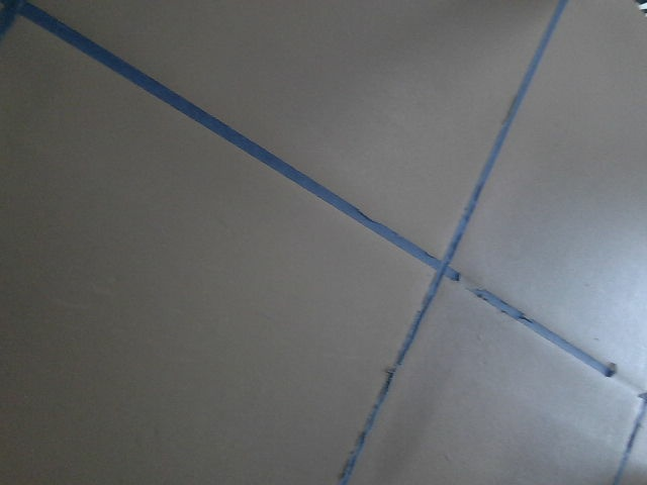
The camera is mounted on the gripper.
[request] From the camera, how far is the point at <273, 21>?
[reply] 37.6 cm
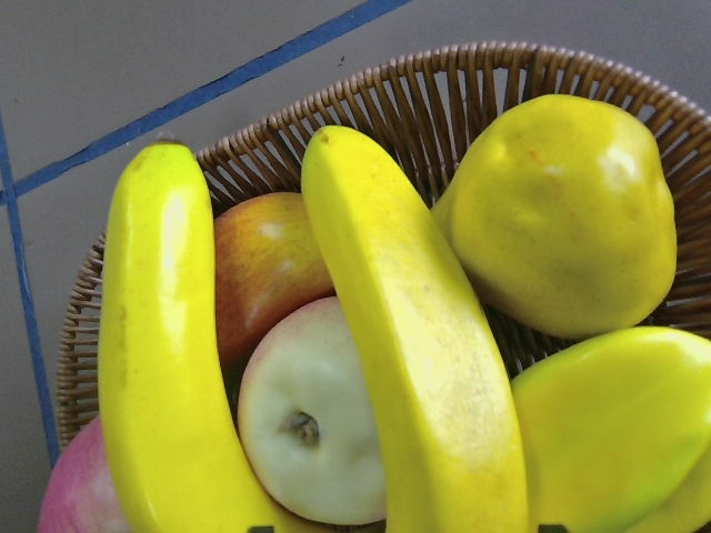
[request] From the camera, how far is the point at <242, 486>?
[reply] 16.8 cm
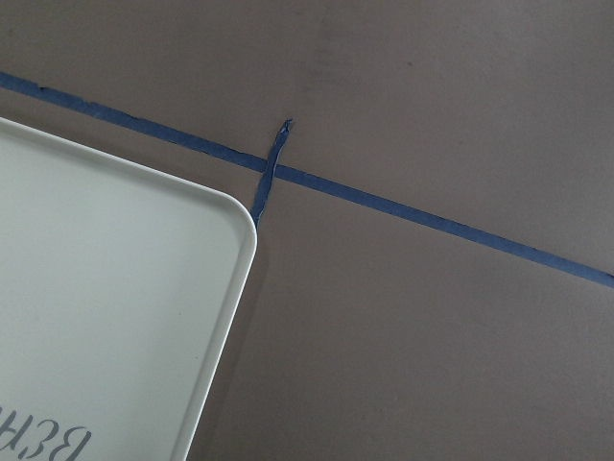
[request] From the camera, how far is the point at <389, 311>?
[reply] 33.5 cm
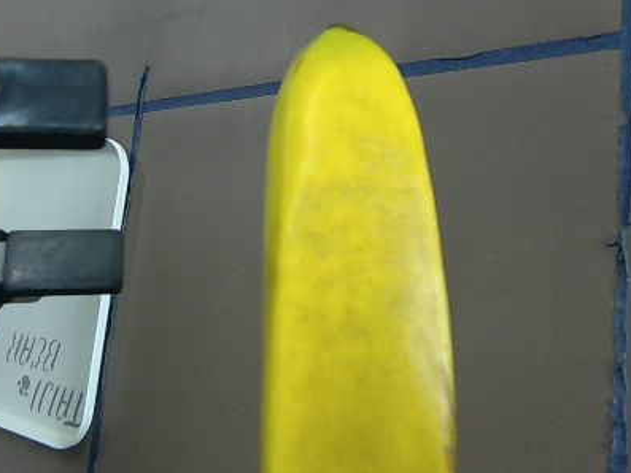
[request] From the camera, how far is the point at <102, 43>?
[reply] 68.0 cm
